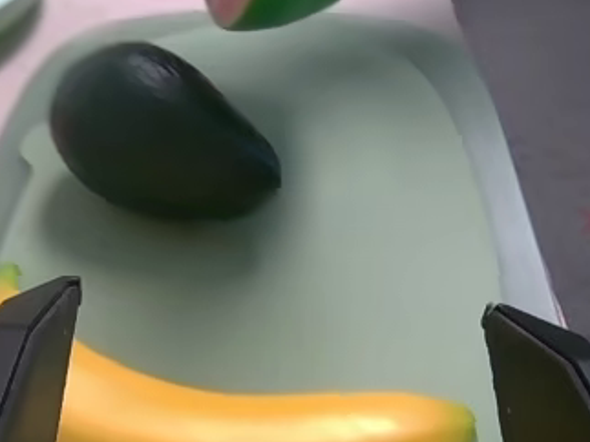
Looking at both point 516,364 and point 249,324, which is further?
point 249,324

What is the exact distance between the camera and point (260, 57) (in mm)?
365

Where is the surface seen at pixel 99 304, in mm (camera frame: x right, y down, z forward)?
(-69, 29, 249)

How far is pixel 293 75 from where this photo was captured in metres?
0.35

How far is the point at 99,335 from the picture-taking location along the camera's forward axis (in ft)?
0.79

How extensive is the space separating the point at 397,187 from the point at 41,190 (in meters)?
0.14

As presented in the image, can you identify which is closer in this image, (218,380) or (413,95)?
(218,380)

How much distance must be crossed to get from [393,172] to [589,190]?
1.24m

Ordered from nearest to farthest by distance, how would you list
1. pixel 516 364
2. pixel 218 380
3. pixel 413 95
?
pixel 516 364 < pixel 218 380 < pixel 413 95

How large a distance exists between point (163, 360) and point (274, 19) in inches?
5.03

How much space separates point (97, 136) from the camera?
24.4 centimetres

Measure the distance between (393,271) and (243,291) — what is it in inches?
2.11

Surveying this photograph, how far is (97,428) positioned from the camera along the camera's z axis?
6.78 inches

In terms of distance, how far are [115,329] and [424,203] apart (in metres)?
0.13

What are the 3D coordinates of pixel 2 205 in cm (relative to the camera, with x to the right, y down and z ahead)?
(-11.8, -0.6, 28.2)

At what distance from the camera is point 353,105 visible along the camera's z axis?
1.095ft

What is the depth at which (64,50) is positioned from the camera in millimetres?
362

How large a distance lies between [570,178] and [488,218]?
127.0cm

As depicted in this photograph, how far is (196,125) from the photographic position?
238 mm

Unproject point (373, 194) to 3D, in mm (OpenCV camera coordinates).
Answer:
(30, -10, 290)

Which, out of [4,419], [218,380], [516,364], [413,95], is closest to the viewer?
[4,419]

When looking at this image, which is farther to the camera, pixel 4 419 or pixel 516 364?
pixel 516 364

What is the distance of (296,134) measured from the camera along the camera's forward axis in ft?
1.05
